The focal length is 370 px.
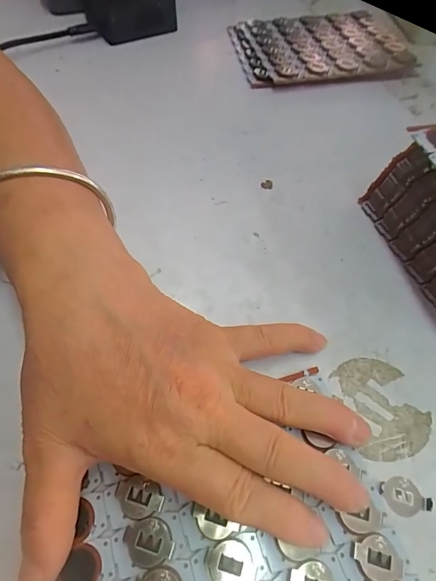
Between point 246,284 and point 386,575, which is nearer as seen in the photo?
point 386,575

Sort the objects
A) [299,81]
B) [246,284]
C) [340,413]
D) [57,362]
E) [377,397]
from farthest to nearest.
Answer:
[299,81], [246,284], [377,397], [340,413], [57,362]

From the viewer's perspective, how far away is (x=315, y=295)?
23.9 centimetres

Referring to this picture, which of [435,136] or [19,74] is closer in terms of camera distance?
[435,136]

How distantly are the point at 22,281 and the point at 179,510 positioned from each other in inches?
4.82

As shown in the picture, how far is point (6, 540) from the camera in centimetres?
16.1

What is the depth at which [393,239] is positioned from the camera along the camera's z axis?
249 mm

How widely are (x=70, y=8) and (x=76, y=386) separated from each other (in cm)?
40.5

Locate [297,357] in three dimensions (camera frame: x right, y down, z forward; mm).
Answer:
(44, 37, 206)

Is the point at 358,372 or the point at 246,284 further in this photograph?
the point at 246,284

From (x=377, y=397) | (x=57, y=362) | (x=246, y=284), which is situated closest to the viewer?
(x=57, y=362)

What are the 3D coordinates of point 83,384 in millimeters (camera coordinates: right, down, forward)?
(-53, 37, 146)

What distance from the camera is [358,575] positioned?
0.517 feet

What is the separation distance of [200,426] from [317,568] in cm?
7.8

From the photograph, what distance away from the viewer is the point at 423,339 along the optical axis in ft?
0.712

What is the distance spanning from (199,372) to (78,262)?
0.232ft

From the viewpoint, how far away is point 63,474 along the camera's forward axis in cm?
14.9

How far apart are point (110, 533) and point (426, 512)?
143mm

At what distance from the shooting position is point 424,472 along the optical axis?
0.180 meters

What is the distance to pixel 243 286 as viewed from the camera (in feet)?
0.754

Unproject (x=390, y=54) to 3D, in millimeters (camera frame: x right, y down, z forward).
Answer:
(171, -234, 369)

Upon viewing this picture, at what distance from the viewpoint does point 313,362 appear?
0.205m

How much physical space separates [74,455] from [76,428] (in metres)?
0.013
